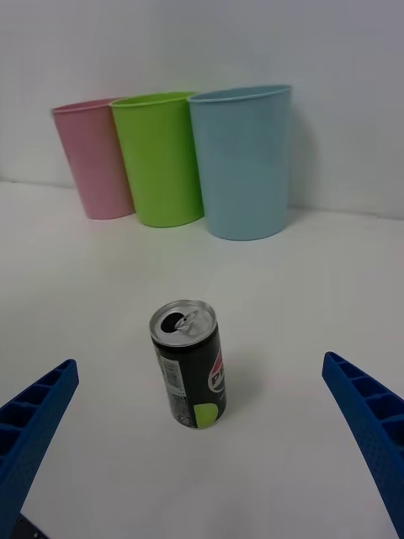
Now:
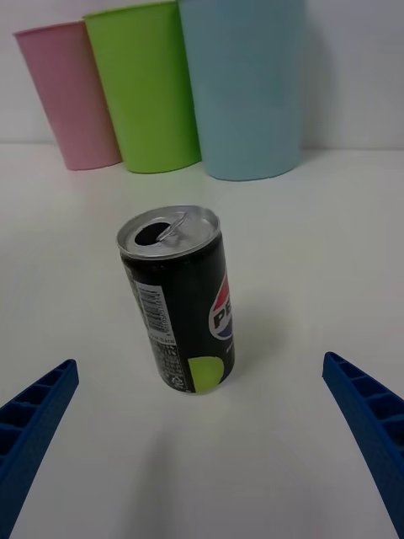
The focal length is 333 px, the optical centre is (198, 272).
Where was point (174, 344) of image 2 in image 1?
[185, 396]
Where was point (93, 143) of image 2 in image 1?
[110, 198]
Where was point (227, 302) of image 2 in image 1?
[221, 367]
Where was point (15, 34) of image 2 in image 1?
[53, 112]
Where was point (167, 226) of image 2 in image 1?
[182, 316]
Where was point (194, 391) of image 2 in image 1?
[196, 426]
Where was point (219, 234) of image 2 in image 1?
[216, 325]
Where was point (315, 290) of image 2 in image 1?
[289, 348]
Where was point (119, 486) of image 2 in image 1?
[145, 493]
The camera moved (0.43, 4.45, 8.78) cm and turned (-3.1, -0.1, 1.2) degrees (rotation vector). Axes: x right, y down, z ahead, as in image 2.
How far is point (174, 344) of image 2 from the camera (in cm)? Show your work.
Same point in image 1: (185, 396)
Lens distortion: small
Corrected for the turn = (185, 396) rotated by (3.1, 0.1, -1.2) degrees = (188, 376)
Shift in y = 376 − 344 = 32 px
Pixels from centre = 376 − 272 = 104 px
Depth = (focal length × move down − pixels from centre × move ahead) ÷ shift = (333 × 4.45 − 104 × 8.78) ÷ 32 = (1481.85 − 913.12) ÷ 32 = 568.73 ÷ 32 = 17.8 cm
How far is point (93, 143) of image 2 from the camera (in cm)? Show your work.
Same point in image 1: (110, 198)
Lens distortion: small
Corrected for the turn = (110, 198) rotated by (3.1, 0.1, -1.2) degrees = (108, 181)
Shift in y = 181 − 143 = 38 px
Pixels from centre = 181 − 272 = -91 px
Depth = (focal length × move down − pixels from centre × move ahead) ÷ shift = (333 × 4.45 − (-91) × 8.78) ÷ 38 = (1481.85 − (-798.98)) ÷ 38 = 2280.83 ÷ 38 = 60.0 cm
